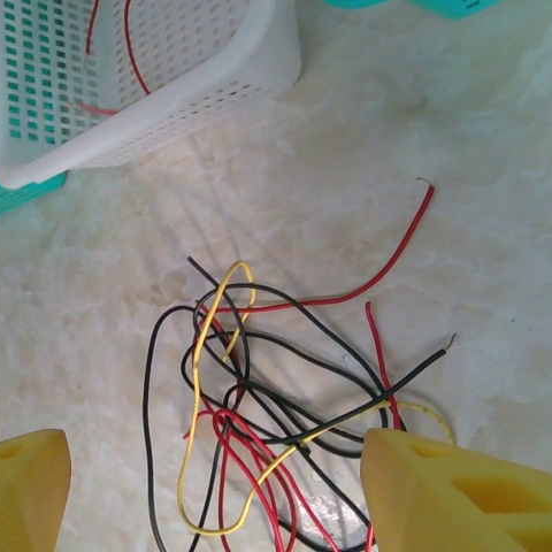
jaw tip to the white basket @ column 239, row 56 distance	18.0 cm
